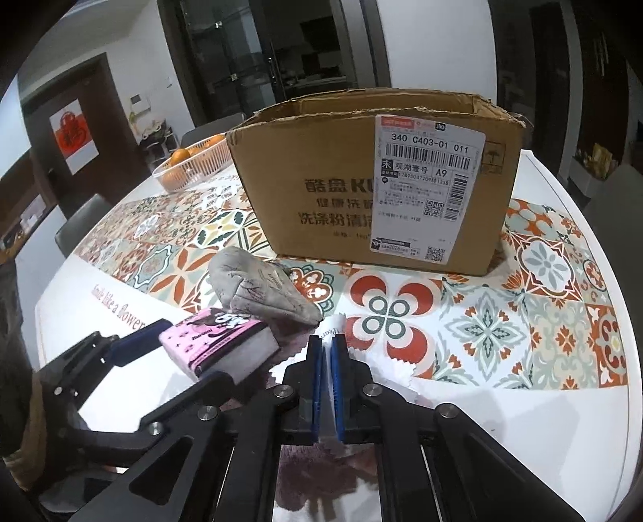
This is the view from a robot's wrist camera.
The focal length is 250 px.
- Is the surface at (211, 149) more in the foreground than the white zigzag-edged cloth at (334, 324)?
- No.
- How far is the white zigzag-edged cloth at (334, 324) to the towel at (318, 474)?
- Roughly 10.7 centimetres.
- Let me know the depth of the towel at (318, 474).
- About 12.9 centimetres.
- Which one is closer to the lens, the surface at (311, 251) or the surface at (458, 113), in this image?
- Going with the surface at (458, 113).
